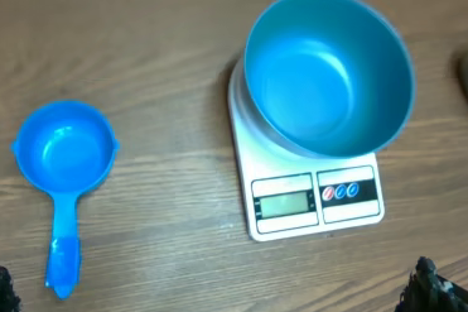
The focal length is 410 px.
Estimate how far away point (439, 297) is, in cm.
8.4
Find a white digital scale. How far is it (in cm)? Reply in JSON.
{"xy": [312, 195], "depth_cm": 43.4}
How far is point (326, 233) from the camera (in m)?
0.445
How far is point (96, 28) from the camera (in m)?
0.460
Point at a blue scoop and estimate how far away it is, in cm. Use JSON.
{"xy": [66, 144], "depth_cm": 41.4}
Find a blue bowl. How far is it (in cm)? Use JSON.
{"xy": [329, 75], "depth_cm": 45.4}
